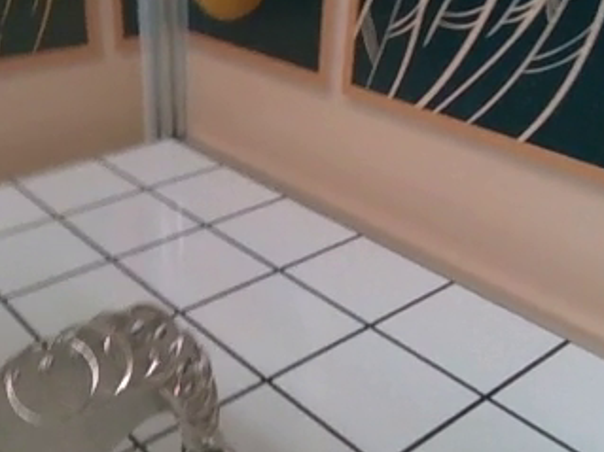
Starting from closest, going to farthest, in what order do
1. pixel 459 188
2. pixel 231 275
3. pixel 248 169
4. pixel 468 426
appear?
pixel 468 426
pixel 231 275
pixel 459 188
pixel 248 169

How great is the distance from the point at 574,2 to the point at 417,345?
256 mm

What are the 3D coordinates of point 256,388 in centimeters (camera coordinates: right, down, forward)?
(-3.0, 10.6, 48.4)

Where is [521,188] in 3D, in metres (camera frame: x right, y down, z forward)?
(0.167, -0.029, 0.604)

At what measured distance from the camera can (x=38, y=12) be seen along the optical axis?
76.8cm

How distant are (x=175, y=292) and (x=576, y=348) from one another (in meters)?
0.295

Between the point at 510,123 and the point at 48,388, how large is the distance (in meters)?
0.486

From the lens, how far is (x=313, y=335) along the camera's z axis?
1.779ft

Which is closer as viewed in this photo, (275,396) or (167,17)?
(275,396)

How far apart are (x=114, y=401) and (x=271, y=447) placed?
0.263 meters

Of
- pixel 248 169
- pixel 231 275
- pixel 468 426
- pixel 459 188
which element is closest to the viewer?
pixel 468 426

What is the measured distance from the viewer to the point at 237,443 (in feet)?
1.441

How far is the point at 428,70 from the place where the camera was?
637 millimetres

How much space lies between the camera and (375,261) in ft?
2.096

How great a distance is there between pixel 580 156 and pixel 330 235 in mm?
214

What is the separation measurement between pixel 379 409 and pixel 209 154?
44.5 cm

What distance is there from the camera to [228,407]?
1.533 feet

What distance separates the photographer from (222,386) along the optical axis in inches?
19.04

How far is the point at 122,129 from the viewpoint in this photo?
0.886 m

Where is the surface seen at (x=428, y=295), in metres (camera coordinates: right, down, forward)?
(0.097, 0.055, 0.600)

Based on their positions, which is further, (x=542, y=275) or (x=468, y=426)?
(x=542, y=275)

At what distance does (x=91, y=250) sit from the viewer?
2.073ft
